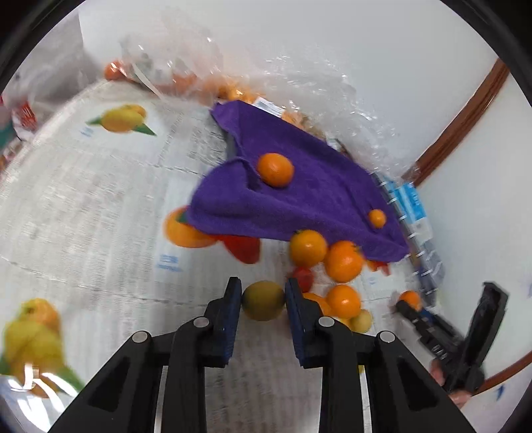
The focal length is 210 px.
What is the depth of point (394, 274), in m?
0.290
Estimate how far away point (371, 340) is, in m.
0.064
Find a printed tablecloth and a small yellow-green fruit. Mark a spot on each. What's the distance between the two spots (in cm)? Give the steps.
Printed tablecloth: pixel (100, 200), depth ≈ 11.9 cm
Small yellow-green fruit: pixel (263, 300), depth ≈ 11.6 cm
Offset across the image ≈ 14.0 cm
Depth offset = 11.9 - 11.6 = 0.3 cm
Total distance = √(offset across the image² + depth offset²) = √(14.0² + 0.3²) = 14.0 cm
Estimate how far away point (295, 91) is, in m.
0.366
